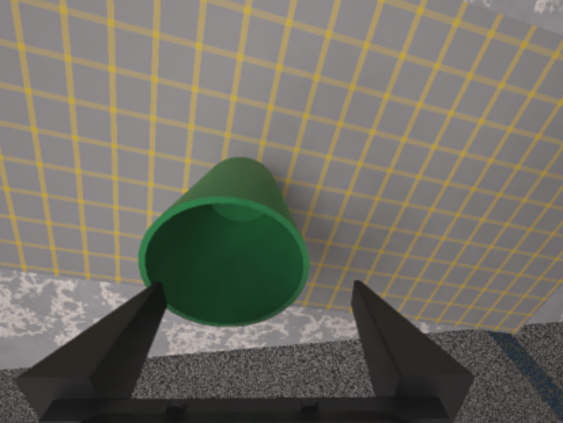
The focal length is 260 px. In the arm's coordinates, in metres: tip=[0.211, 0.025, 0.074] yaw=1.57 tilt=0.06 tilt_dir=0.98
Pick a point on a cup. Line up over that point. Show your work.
Cup: pixel (227, 249)
Where the gripper would land: (261, 196)
Offset right in the picture ≈ -0.024 m
Offset up in the picture ≈ -0.025 m
Picture right, in the arm's axes = (cos(yaw), sin(yaw)) = (cos(1.57), sin(1.57)) = (0.001, 1.000)
Picture up, in the arm's axes = (-sin(yaw), cos(yaw)) = (-1.000, 0.001)
Move = offset right × picture right + offset up × picture up = -0.024 × (0.001, 1.000) + (-0.025) × (-1.000, 0.001) = (0.025, -0.024) m
Target = tip + move = (0.211, 0.025) + (0.025, -0.024) = (0.236, 0.001) m
Distance to move = √(0.025² + (-0.024)²) = 0.035 m
Lined up already (within 0.02 m)? 0.035 ≥ 0.02, so no
